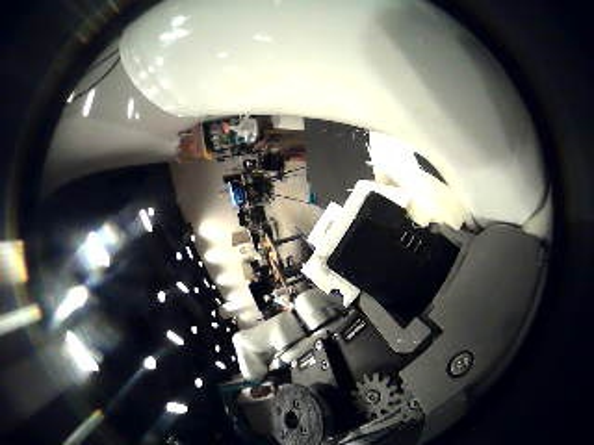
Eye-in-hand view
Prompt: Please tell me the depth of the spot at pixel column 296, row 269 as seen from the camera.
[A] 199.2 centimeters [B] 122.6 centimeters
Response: A

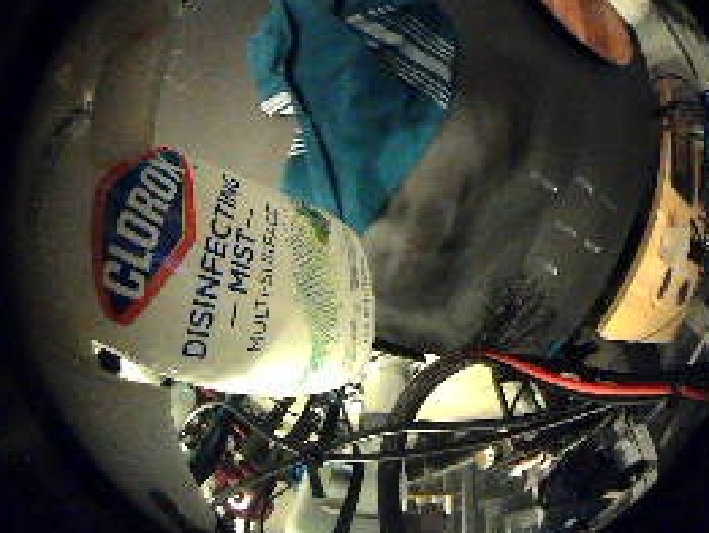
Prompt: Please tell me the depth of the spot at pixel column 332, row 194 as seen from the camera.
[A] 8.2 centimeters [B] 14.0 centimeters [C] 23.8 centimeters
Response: C

